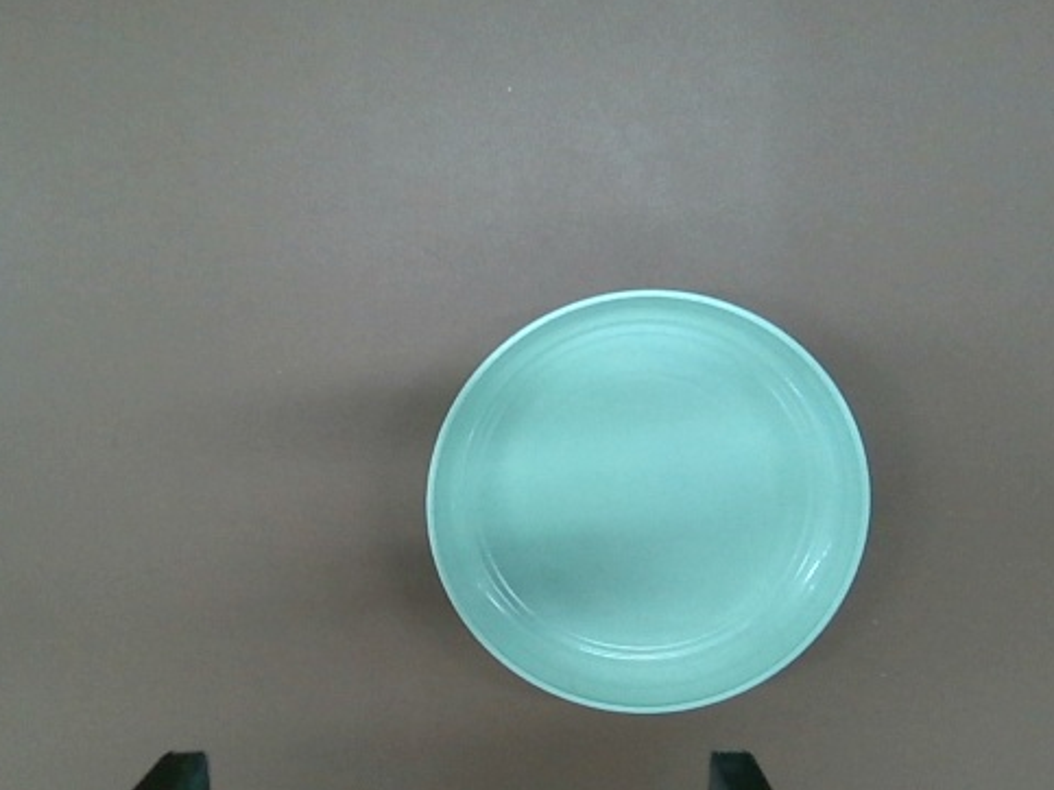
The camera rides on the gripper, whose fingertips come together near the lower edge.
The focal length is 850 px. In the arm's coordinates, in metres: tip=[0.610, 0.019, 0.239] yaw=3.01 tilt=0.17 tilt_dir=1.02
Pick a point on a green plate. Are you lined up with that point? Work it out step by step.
Green plate: at (651, 498)
Going straight down, the gripper lands at: (529, 456)
Gap right in the picture ≈ 0.058 m
Gap up in the picture ≈ -0.022 m
Picture right, in the arm's axes = (cos(yaw), sin(yaw)) = (cos(3.01), sin(3.01)) = (-0.991, 0.131)
Picture up, in the arm's axes = (-sin(yaw), cos(yaw)) = (-0.131, -0.991)
Move = gap right · picture right + gap up · picture up = 0.058 · (-0.991, 0.131) + (-0.022) · (-0.131, -0.991) = (-0.055, 0.029) m
New position = tip + move = (0.610, 0.019) + (-0.055, 0.029) = (0.555, 0.048) m
Distance to move = √((-0.055)² + 0.029²) = 0.062 m
Lined up (within 0.02 m)? 0.062 ≥ 0.02, so no
